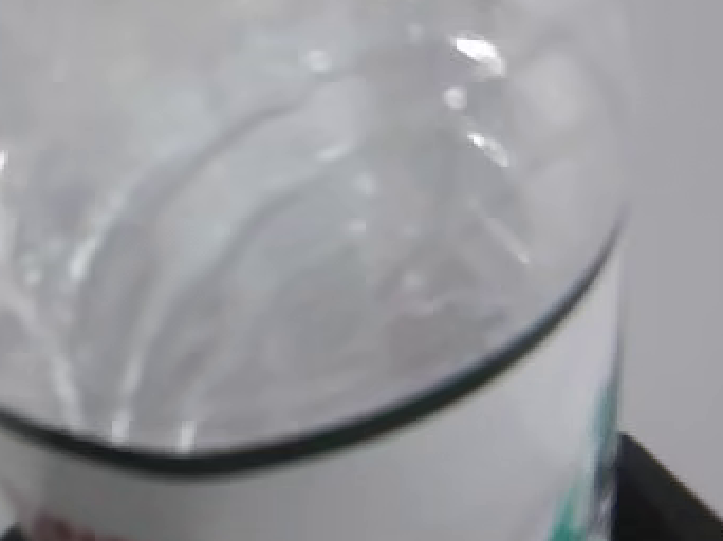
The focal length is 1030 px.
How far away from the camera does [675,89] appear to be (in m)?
0.338

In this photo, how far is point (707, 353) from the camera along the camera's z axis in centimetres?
32.8

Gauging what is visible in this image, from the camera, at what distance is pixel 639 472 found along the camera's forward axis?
104 mm

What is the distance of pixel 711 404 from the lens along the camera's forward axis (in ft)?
1.067

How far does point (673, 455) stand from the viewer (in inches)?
12.88

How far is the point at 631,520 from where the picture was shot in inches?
3.76

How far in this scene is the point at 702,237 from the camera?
13.14 inches

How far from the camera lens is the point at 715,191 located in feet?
1.094

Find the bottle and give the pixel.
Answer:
[263,172]
